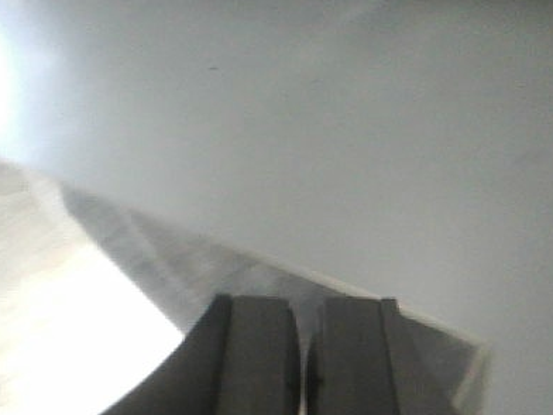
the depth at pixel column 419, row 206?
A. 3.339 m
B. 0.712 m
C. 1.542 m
C
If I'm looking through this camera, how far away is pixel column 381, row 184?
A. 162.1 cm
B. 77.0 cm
A
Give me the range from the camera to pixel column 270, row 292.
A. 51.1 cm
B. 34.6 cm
B
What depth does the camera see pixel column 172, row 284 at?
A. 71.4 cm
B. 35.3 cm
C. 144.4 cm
B
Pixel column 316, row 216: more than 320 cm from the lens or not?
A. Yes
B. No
B
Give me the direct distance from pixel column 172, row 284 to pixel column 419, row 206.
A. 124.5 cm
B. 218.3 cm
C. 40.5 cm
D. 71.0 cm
A
